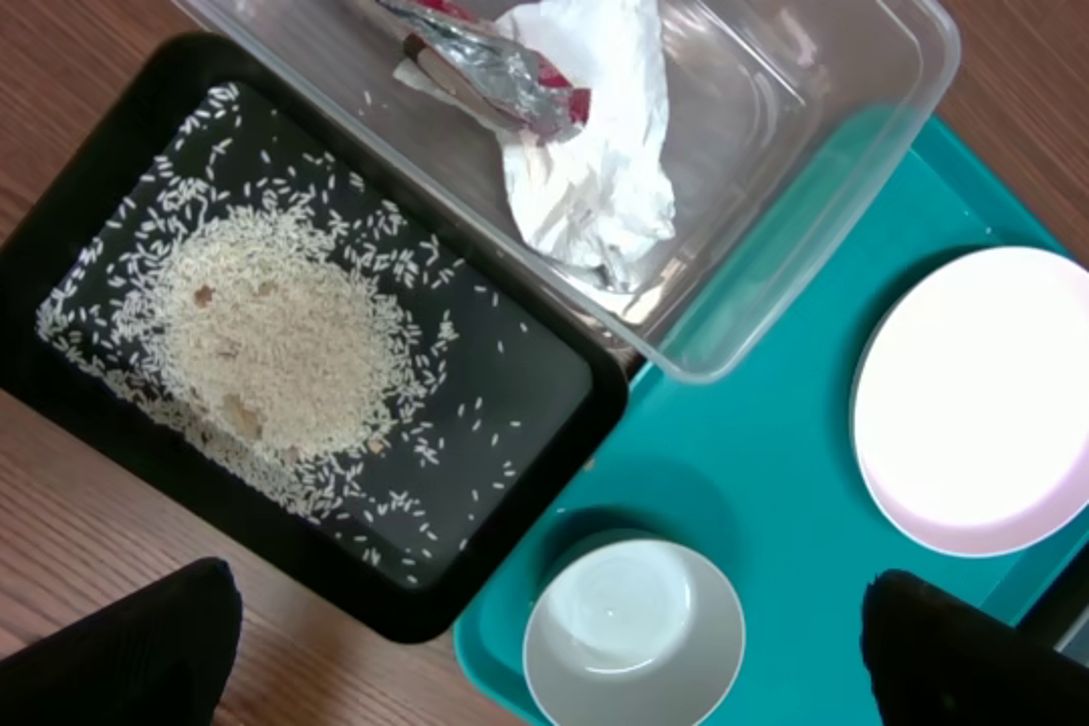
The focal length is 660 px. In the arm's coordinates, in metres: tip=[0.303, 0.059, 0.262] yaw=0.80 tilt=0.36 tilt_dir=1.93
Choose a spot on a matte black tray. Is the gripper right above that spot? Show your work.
Matte black tray: at (523, 376)
Where the gripper would land: (474, 363)
Offset right in the picture ~ 0.026 m
Offset up in the picture ~ -0.007 m
Picture right, in the arm's axes = (cos(yaw), sin(yaw)) = (cos(0.80), sin(0.80)) = (0.697, 0.717)
Picture up, in the arm's axes = (-sin(yaw), cos(yaw)) = (-0.717, 0.697)
Move = offset right * picture right + offset up * picture up = 0.026 * (0.697, 0.717) + (-0.007) * (-0.717, 0.697) = (0.023, 0.014) m
New position = tip + move = (0.303, 0.059) + (0.023, 0.014) = (0.326, 0.073) m
Distance to move = sqrt(0.023**2 + 0.014**2) = 0.027 m
Lined up (within 0.02 m)? 0.027 >= 0.02, so no
